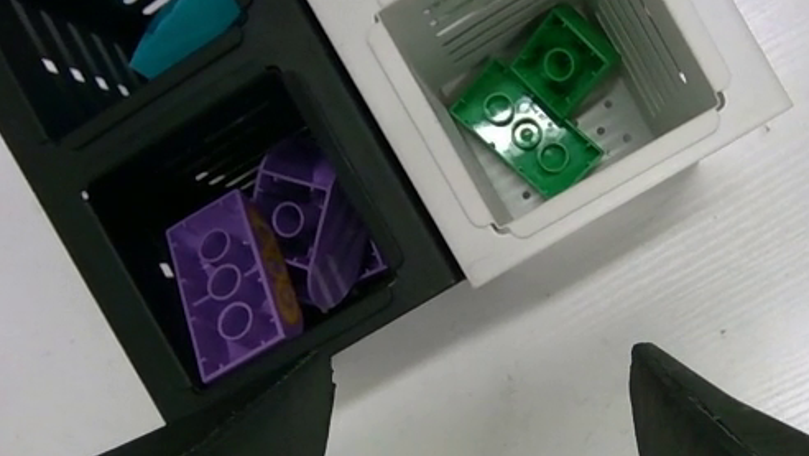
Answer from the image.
Which of the green brick seen at (497, 107) or the purple lego seen at (239, 295) sits with a smaller gap to the image's upper border?
=> the green brick
To get the purple lego seen at (239, 295) out of the picture by the longest sideways route, do I slide it left or right?
=> right
Using column numbers that increase to the right, is the column of the green brick seen at (497, 107) the bigger number compared with the purple lego seen at (239, 295)?
=> yes
